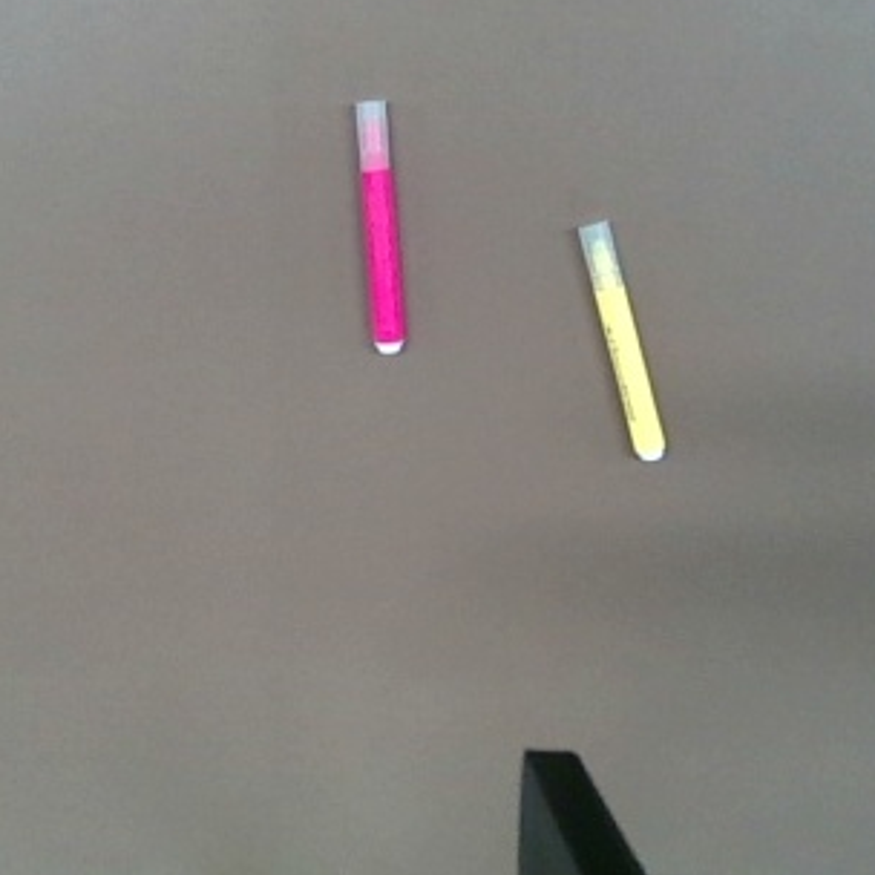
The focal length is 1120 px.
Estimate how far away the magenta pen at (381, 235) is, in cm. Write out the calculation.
Actual size ≈ 13.1 cm
Edges: (372, 101), (390, 351)
Size in pixels = √((390 - 372)² + (351 - 101)²) = 251 px
Distance = focal length × actual size / size in pixels = 1120 × 13.1 / 251 = 58.5 cm
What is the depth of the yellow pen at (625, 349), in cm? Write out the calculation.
Actual size ≈ 13.2 cm
Edges: (593, 223), (653, 460)
Size in pixels = √((653 - 593)² + (460 - 223)²) = 244 px
Distance = focal length × actual size / size in pixels = 1120 × 13.2 / 244 = 60.6 cm
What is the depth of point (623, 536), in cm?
61.6
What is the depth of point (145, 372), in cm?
62.0
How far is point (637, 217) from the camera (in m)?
0.577
